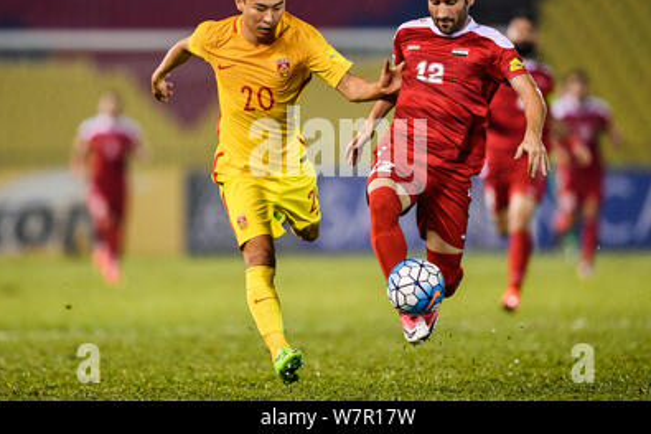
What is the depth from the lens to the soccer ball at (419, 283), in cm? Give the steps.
Edges: (386, 286), (445, 286)
Real size parallel to the image plane: about 29.6 cm
Size in the image = 445 - 386 = 59 px
Focal length: about 2260 px
Depth = focal length * real size / size in the image = 2260 * 29.6 / 59 = 1133.8 cm
